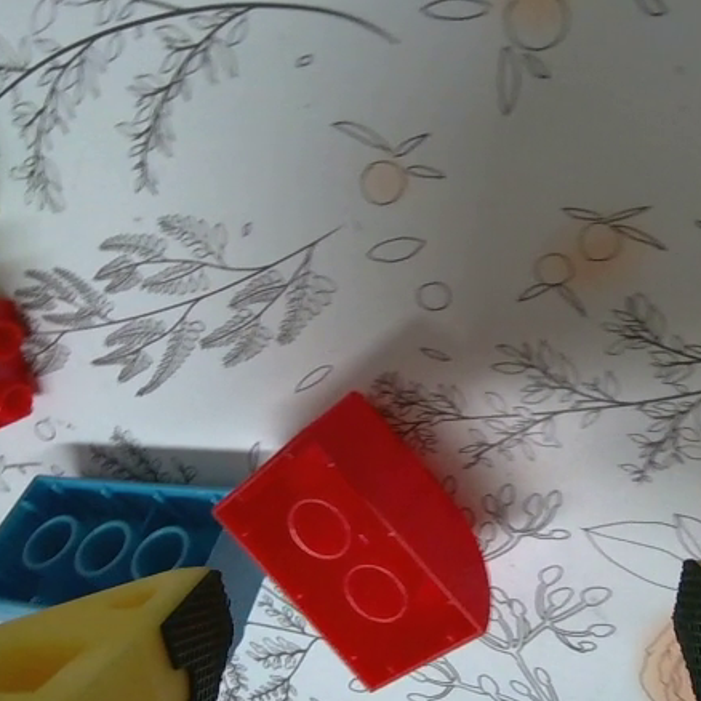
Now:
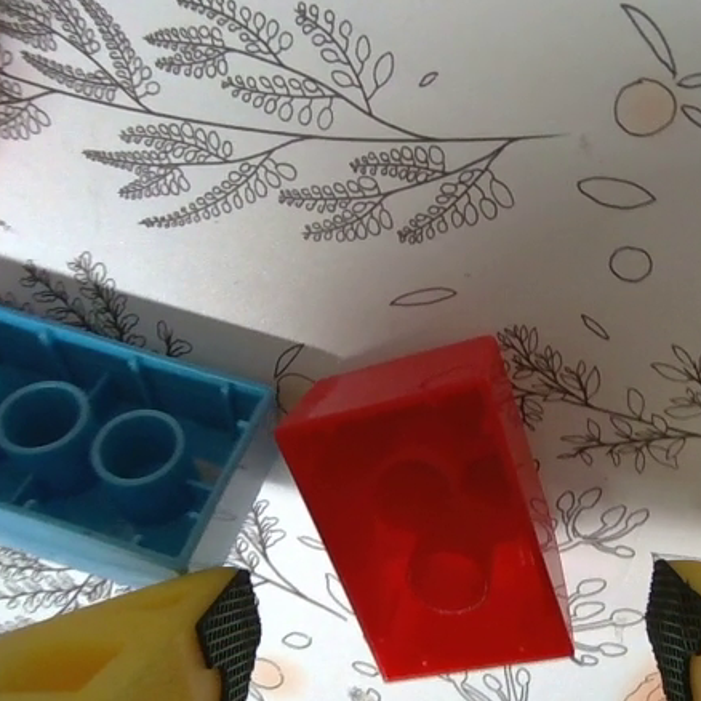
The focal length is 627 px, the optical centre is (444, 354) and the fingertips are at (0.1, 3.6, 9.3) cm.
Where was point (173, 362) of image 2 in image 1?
[178, 488]
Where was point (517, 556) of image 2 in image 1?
[411, 560]
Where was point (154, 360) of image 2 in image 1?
[167, 490]
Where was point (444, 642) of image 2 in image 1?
[394, 647]
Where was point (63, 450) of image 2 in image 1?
[115, 567]
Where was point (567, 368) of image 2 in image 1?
[433, 394]
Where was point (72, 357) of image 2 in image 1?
[123, 501]
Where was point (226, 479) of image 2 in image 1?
[214, 560]
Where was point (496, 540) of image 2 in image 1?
[391, 548]
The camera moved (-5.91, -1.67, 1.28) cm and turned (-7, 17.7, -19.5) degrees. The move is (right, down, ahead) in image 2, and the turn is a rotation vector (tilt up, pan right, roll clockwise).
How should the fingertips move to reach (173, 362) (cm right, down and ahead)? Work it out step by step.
Same point in image 1: (178, 488)
Lens distortion: small
Without the rotation = (178, 488) rotated by (7, -17.7, 19.5) degrees = (-112, 278)
Parallax in x = -112 - 173 = -285 px
Pixels from centre = -112 - 444 = -556 px
Depth = (focal length * move right - pixels from centre * move ahead) / parallax = (627 * (-5.91) - (-556) * 1.28) / (-285) = (-3705.57 - (-711.68)) / (-285) = -2993.89 / (-285) = 10.5 cm
Right of the camera = (x - centre x) * depth / focal length = (173 - 444) * 10.5 / 627 = -4.5 cm
Down from the camera = (y - centre y) * depth / focal length = (362 - 354) * 10.5 / 627 = 0.1 cm
From the fingertips = (right, down, depth) - fingertips = (-4.5, 0.1, 10.5) - (0.1, 3.6, 9.3) = (-4.6, -3.5, 1.2) cm
Would closing now pinch that exact spot? no
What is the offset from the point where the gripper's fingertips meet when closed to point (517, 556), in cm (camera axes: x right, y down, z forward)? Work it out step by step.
Same point in image 1: (411, 560)
Lens distortion: small
Without the rotation = (411, 560) rotated by (7, -17.7, 19.5) degrees = (155, 434)
Parallax in x = 155 - 517 = -362 px
Pixels from centre = 155 - 444 = -289 px
Depth = (focal length * move right - pixels from centre * move ahead) / parallax = (627 * (-5.91) - (-289) * 1.28) / (-362) = (-3705.57 - (-369.92)) / (-362) = -3335.65 / (-362) = 9.2 cm
Right of the camera = (x - centre x) * depth / focal length = (517 - 444) * 9.2 / 627 = 1.1 cm
Down from the camera = (y - centre y) * depth / focal length = (556 - 354) * 9.2 / 627 = 3.0 cm
From the fingertips = (right, down, depth) - fingertips = (1.1, 3.0, 9.2) - (0.1, 3.6, 9.3) = (1.0, -0.6, -0.1) cm
Would closing now pinch that exact spot? yes
